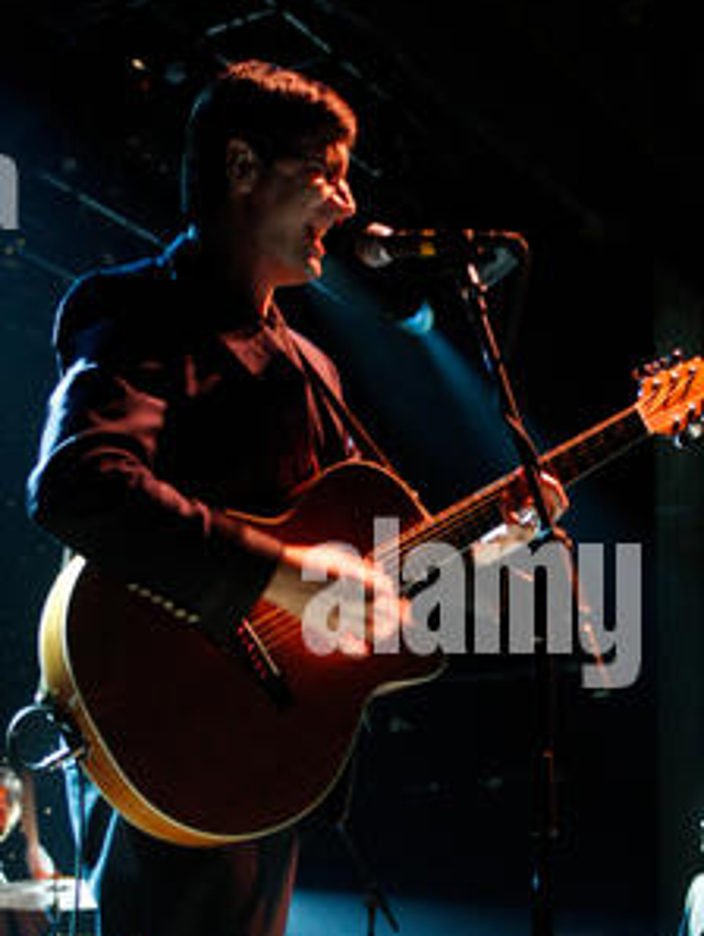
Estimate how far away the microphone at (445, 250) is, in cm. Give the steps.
Edge pixels: (354, 250), (526, 259)
Actual size across the line of sight ≈ 32.6 cm
Size in the image = sqrt((526 - 354)^2 + (259 - 250)^2) = 172 px
Focal length ≈ 1430 px
Distance from the camera = focal length * actual size / size in the image = 1430 * 32.6 / 172 = 271.0 cm
